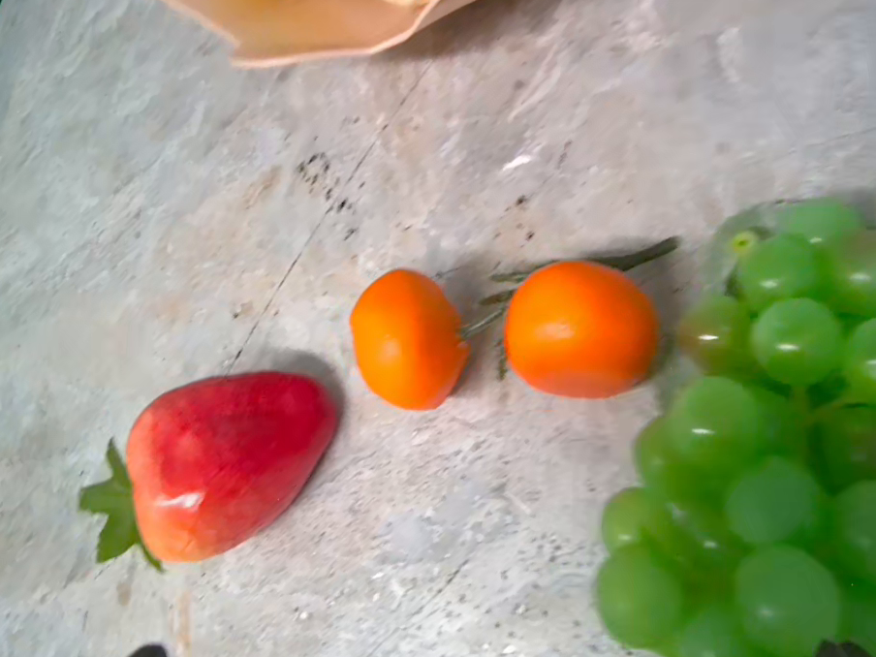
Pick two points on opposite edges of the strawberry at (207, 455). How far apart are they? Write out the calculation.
Real span ≈ 5.5 cm
Edges: (186, 386), (236, 545)
Span in pixels = √((236 − 186)² + (545 − 386)²) = 167 px
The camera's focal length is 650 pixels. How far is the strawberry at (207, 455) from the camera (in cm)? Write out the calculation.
Distance = focal length × real span ÷ span in pixels = 650 × 5.5 ÷ 167 = 21.4 cm
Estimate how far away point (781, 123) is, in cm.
20.1
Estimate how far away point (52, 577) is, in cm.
30.7
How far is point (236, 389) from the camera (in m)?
0.235
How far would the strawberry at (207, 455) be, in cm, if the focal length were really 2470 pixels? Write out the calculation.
Distance = focal length × real span ÷ span in pixels = 2470 × 5.5 ÷ 167 = 81.3 cm
